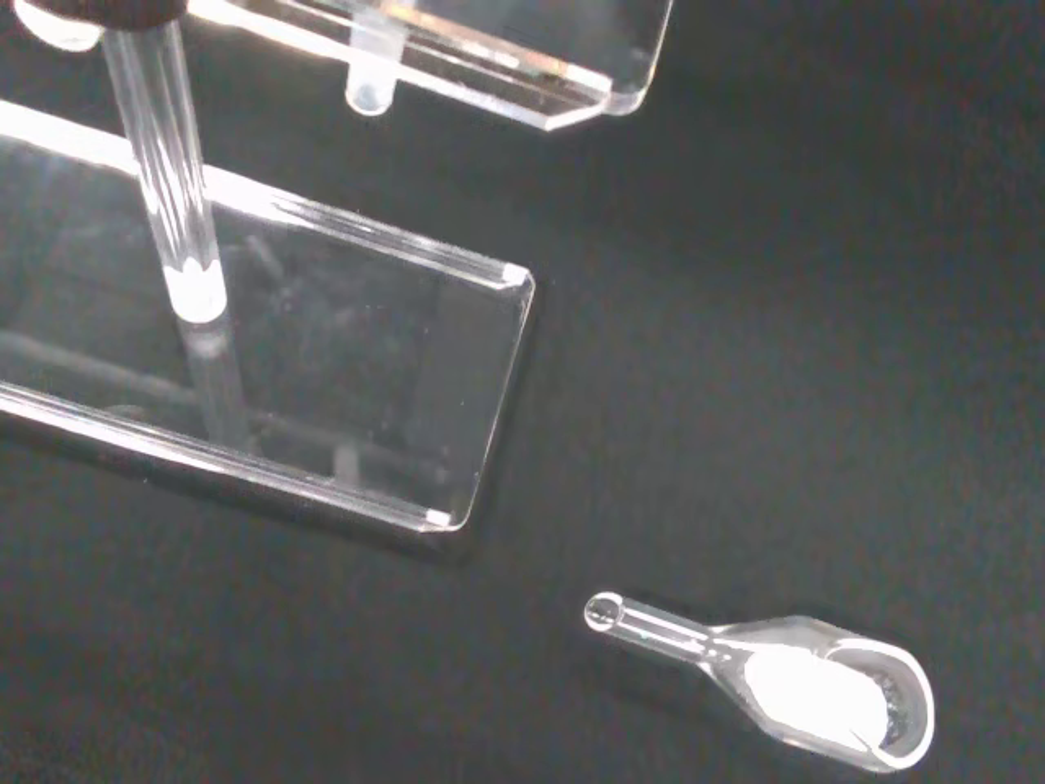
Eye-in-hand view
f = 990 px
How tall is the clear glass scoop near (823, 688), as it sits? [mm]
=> Its top is 23 mm up.
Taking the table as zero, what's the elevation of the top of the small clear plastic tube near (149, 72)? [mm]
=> It reaches 123 mm.
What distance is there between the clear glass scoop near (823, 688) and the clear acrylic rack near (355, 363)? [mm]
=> Best guess: 175 mm.
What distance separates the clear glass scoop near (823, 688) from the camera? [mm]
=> Approximately 300 mm.
